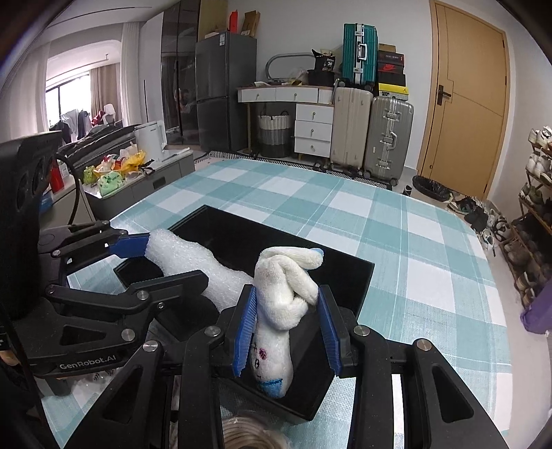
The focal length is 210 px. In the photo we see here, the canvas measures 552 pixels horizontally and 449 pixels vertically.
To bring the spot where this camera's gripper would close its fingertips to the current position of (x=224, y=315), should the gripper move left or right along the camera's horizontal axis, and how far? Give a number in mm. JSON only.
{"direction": "left", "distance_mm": 30}

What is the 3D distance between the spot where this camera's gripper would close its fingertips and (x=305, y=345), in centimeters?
7.1

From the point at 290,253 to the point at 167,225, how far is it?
0.895 ft

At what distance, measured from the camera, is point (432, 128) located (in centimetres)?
149.0

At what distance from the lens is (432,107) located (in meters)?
1.372

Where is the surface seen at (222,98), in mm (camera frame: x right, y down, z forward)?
(-668, -1450, 1769)

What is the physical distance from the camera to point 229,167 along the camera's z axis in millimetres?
517

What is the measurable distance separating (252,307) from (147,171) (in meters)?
0.961

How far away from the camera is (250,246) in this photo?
7.85 inches

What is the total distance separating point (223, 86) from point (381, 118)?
61.63 inches

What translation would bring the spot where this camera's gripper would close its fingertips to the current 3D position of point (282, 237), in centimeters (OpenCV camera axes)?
(-0.4, -3.8, 4.8)

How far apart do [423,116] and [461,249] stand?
1.975 meters

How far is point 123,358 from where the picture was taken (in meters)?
0.063

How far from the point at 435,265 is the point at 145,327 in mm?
336

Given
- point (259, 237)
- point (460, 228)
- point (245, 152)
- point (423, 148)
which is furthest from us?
point (245, 152)

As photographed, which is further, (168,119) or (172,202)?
(168,119)

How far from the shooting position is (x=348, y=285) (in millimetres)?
165

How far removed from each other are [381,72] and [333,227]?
5.750 ft

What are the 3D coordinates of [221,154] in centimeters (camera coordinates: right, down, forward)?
(-70.3, -91.3, 209.3)

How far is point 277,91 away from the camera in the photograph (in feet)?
5.115

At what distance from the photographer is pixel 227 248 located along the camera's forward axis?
22.0 cm

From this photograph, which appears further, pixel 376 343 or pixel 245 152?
pixel 245 152

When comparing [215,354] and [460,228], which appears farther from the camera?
[460,228]

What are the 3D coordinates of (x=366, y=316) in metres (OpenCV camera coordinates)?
(0.081, 0.078, 0.195)

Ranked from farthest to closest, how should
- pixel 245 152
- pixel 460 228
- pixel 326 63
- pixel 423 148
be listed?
1. pixel 245 152
2. pixel 423 148
3. pixel 326 63
4. pixel 460 228

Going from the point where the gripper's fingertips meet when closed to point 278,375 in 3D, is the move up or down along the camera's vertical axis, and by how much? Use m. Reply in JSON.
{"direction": "down", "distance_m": 0.038}

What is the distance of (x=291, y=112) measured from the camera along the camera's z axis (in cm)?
198.6
